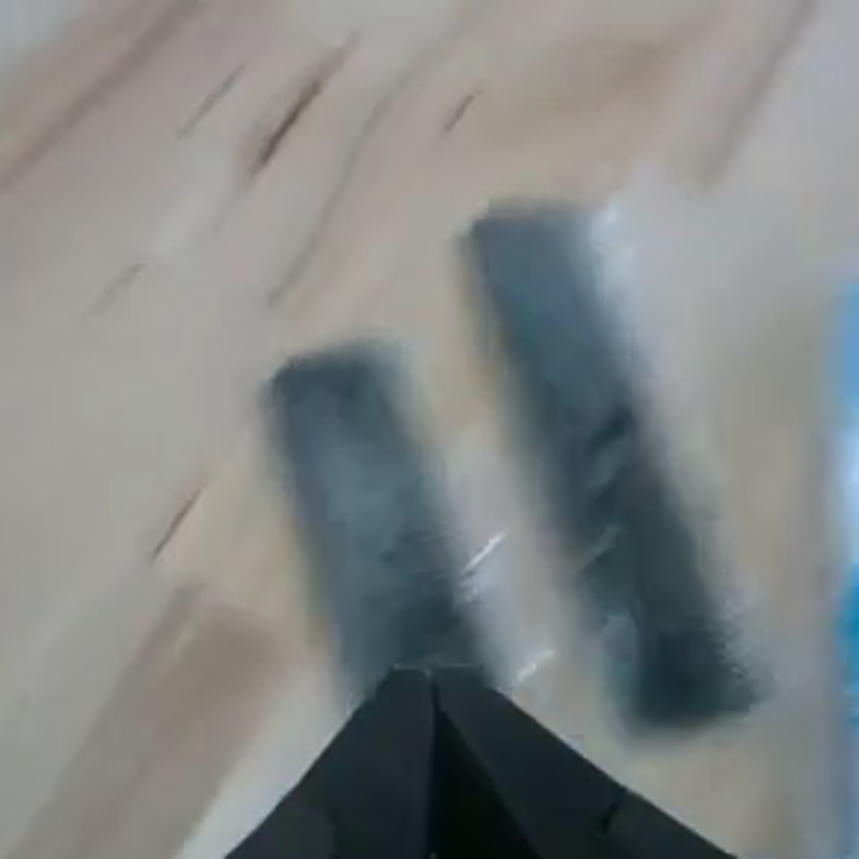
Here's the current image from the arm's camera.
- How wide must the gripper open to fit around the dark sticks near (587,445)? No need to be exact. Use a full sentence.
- The physical width of the dark sticks near (587,445) comes out to 1 inch.
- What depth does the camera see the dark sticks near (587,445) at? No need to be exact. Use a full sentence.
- Relative to the camera, the dark sticks near (587,445) sits at a depth of 8 inches.
